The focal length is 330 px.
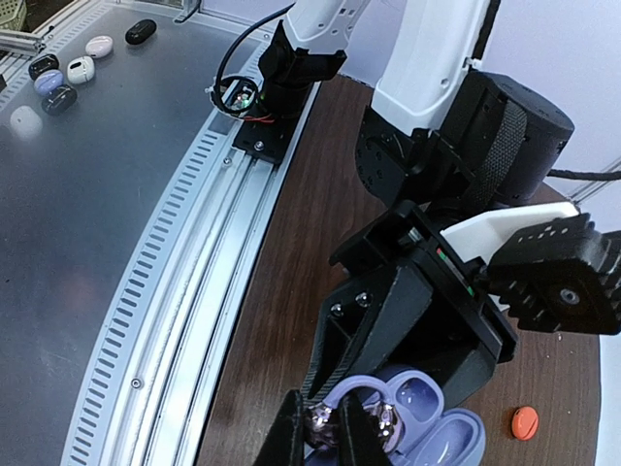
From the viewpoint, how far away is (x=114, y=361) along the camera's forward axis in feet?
0.87

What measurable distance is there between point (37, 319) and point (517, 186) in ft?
1.41

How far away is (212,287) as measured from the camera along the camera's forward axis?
0.33 m

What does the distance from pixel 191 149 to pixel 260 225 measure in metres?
0.14

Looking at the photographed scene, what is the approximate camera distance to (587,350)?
1.508 feet

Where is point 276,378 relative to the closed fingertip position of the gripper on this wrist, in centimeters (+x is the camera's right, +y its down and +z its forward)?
(-4.1, 9.4, 21.7)

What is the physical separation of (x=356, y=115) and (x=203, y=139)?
24.9 centimetres

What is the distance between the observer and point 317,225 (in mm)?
400

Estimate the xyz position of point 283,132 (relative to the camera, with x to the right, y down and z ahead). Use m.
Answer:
(-0.043, -0.135, 0.438)

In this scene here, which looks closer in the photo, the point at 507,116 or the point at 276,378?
the point at 507,116

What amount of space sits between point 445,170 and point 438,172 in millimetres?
12

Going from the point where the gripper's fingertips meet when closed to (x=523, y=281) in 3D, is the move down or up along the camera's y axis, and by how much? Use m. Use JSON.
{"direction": "up", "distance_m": 0.038}

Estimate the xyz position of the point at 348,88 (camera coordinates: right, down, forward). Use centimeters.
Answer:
(5.8, -24.7, 53.6)

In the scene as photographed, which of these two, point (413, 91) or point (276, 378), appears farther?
point (276, 378)

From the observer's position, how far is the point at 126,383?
0.26 metres

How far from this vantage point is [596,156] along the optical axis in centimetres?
58.0

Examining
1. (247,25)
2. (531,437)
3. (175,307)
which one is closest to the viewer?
(175,307)

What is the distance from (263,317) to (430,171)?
222 mm

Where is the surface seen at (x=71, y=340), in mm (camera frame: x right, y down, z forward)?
(-246, 110, 256)

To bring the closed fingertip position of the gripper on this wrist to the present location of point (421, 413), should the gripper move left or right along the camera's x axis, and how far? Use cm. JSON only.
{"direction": "right", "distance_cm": 3.6}

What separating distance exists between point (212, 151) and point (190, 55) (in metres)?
0.21

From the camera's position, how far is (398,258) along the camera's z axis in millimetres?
133

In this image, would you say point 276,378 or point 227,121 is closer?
point 276,378

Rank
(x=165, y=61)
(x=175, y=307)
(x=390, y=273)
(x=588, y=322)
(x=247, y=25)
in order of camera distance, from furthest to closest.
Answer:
(x=247, y=25)
(x=165, y=61)
(x=175, y=307)
(x=390, y=273)
(x=588, y=322)

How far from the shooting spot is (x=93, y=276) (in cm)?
29.0

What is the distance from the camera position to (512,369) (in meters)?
0.39

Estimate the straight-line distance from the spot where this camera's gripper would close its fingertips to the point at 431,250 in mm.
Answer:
79
